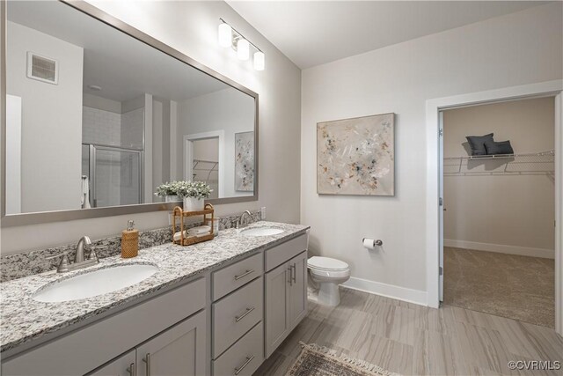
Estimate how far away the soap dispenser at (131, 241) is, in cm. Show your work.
Edges: (130, 220), (129, 258)
True size: about 19.0 cm
Size in pixels = sqrt((130 - 129)^2 + (258 - 220)^2) = 38 px
Focal length: about 240 px
Depth = focal length * true size / size in pixels = 240 * 19.0 / 38 = 120.0 cm
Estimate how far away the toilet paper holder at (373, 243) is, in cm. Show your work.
Edges: (362, 241), (382, 244)
True size: about 22.5 cm
Size in pixels = sqrt((382 - 362)^2 + (244 - 241)^2) = 20 px
Depth = focal length * true size / size in pixels = 240 * 22.5 / 20 = 270.0 cm
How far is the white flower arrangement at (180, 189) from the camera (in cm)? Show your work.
Edges: (156, 188), (213, 190)
True size: about 37.0 cm
Size in pixels = sqrt((213 - 156)^2 + (190 - 188)^2) = 57 px
Depth = focal length * true size / size in pixels = 240 * 37.0 / 57 = 155.8 cm
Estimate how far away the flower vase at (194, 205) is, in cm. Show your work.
Edges: (183, 204), (204, 204)
True size: about 13.8 cm
Size in pixels = 204 - 183 = 21 px
Depth = focal length * true size / size in pixels = 240 * 13.8 / 21 = 157.7 cm
